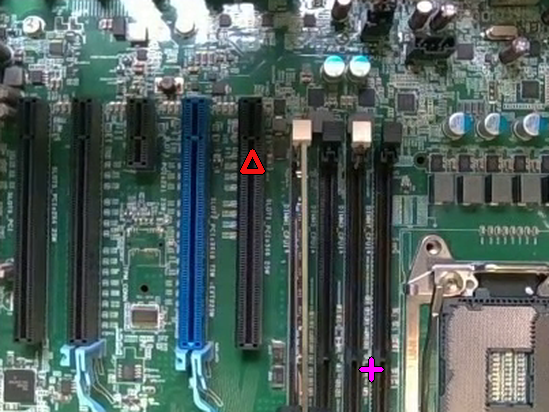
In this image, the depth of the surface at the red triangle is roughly 0.198 m.
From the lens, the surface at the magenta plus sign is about 0.196 m away.
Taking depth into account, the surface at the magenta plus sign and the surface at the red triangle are 0.088 m apart.
